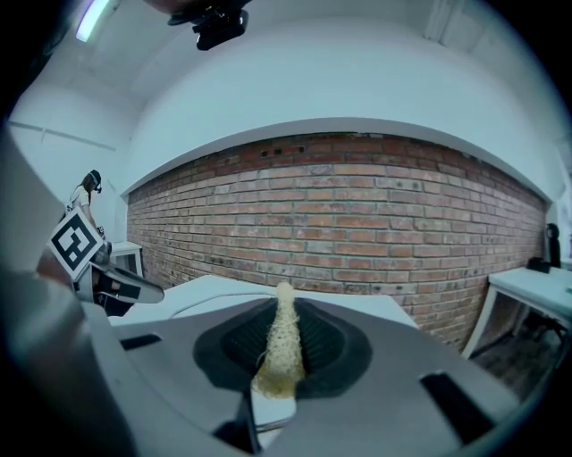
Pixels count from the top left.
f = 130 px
The point at <330, 112> is how far from the camera? Answer in cm.
Answer:
42.0 cm
Tell me the distance from the viewpoint to the point at <283, 217>. Answer in cm.
Answer:
61.6 cm
Is the separation between the point at <325, 144> and the camera under 24 cm? Answer yes or no.
Answer:
No
Is the point at <180, 196> farther from the camera than the point at <224, 244>? Answer yes or no.
Answer:
Yes
Depth to the point at <288, 157>, please. Answer in cm.
Answer:
60.8 cm
From this vantage point, how far off is the point at <256, 125>? Answer in cm.
Answer:
50.0 cm
Estimate, in the real 3D scene, the distance from the point at <224, 244> to the point at <283, 217>. Answer in cm.
Answer:
36.6 cm
